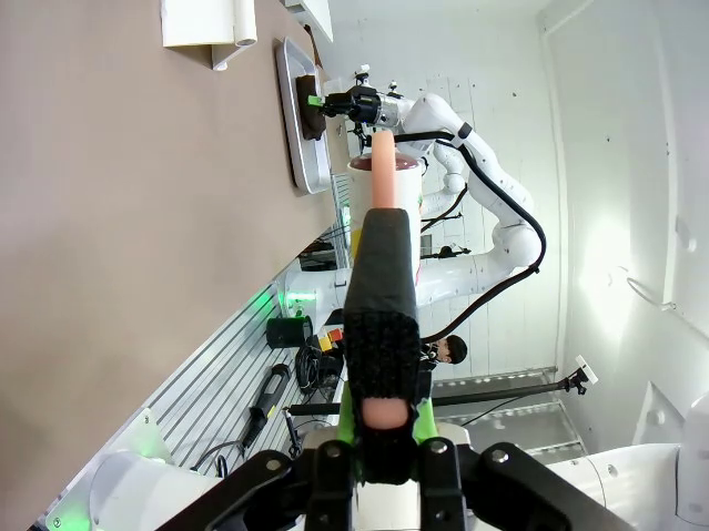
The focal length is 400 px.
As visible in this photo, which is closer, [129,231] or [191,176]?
[129,231]

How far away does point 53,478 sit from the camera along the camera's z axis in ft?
0.613

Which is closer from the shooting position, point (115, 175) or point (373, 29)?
point (115, 175)

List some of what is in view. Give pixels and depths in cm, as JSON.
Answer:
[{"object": "wall", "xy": [620, 166], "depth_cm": 256.1}]

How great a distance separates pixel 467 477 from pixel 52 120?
0.325m

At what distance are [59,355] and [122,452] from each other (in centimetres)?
28.0

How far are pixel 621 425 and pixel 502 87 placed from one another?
3344 millimetres

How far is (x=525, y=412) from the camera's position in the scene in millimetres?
3790

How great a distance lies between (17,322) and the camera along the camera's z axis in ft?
0.613

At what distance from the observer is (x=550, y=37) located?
325.0 cm

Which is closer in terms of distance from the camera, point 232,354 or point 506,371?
point 232,354

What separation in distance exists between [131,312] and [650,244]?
3.000 m

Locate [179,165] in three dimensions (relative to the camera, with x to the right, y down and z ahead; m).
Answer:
(-0.191, -0.110, 0.404)

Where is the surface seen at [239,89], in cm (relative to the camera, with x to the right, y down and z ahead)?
(-18.0, -27.6, 57.3)

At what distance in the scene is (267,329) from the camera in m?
0.979

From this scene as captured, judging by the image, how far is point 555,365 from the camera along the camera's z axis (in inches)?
165.65

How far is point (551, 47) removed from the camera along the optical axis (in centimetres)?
328.8

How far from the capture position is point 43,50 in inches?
7.91
